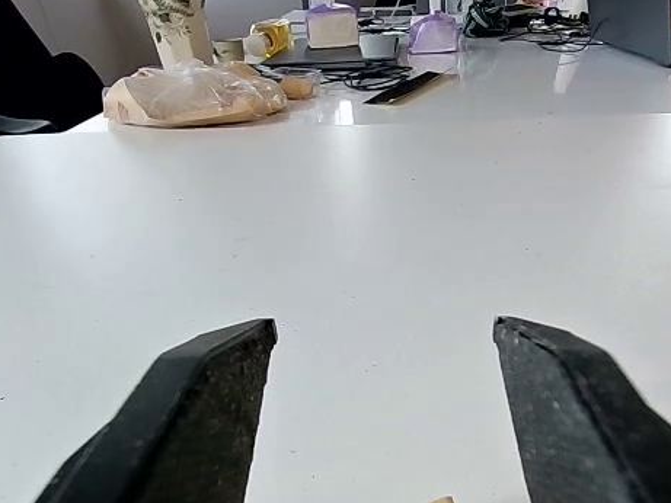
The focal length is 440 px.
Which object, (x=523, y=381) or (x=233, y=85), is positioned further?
(x=233, y=85)

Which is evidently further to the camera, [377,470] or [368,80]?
[368,80]

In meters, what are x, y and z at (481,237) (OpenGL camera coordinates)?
(0.101, 0.009, -0.301)

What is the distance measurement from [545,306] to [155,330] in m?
0.211

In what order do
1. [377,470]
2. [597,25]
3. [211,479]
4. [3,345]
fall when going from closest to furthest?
[211,479], [377,470], [3,345], [597,25]

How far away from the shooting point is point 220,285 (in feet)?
0.906

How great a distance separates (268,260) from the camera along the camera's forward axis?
0.985 feet

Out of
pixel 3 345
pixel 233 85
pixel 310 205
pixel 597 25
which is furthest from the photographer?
pixel 597 25

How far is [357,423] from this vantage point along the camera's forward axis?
0.174 m

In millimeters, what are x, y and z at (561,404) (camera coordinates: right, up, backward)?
(35, -23, -63)

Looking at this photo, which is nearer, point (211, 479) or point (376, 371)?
point (211, 479)

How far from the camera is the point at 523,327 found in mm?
84

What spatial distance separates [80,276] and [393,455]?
9.25 inches

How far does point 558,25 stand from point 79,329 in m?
1.187

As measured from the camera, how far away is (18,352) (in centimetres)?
23.2

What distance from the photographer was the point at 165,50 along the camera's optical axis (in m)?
0.683

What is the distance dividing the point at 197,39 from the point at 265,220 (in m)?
0.441

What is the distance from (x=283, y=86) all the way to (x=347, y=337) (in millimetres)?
552

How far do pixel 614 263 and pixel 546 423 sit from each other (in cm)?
23.2

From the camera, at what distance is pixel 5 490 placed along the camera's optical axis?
16.2cm

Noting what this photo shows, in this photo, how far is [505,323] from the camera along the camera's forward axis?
0.092m

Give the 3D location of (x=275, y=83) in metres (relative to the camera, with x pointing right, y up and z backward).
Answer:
(-0.079, 0.225, -0.636)

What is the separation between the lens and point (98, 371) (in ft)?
0.708
